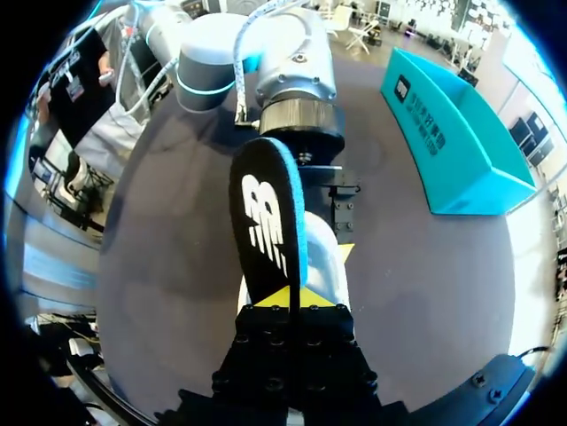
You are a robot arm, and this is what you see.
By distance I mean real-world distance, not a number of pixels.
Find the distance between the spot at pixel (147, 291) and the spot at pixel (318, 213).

Around 11 in

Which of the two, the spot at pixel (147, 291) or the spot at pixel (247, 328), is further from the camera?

The spot at pixel (147, 291)

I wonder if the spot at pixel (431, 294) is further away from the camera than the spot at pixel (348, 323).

Yes

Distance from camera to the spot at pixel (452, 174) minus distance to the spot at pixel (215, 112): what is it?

Around -6 in

